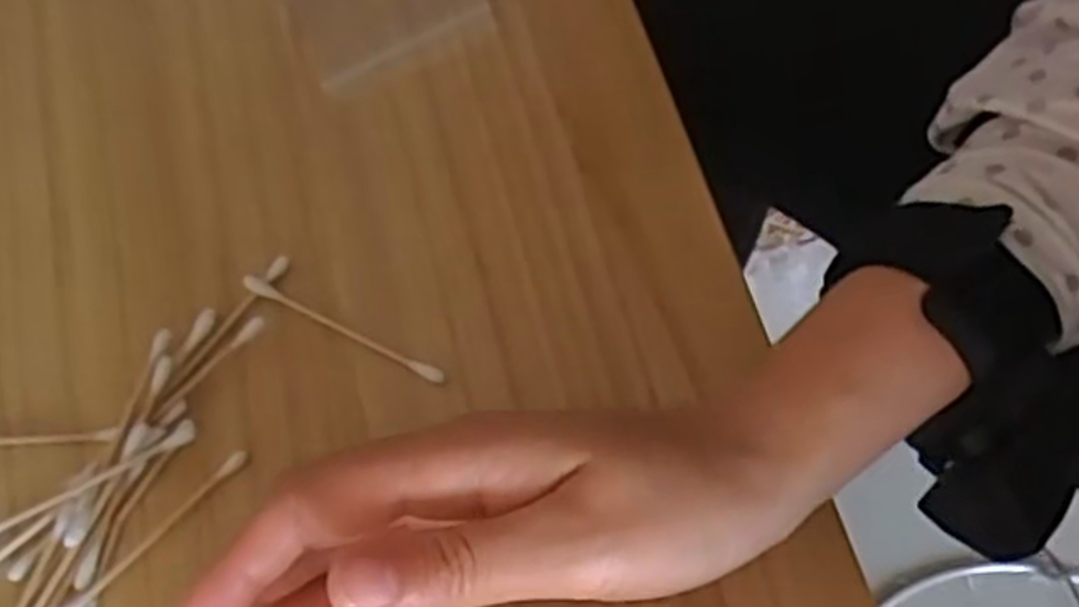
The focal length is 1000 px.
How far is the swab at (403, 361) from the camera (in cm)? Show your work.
Edges: (242, 279), (444, 380)
True size ≈ 7.2 cm
Size in pixels = √((444 − 242)² + (380 − 279)²) = 226 px
Distance from the camera = focal length × true size ÷ size in pixels = 1000 × 7.2 ÷ 226 = 31.9 cm
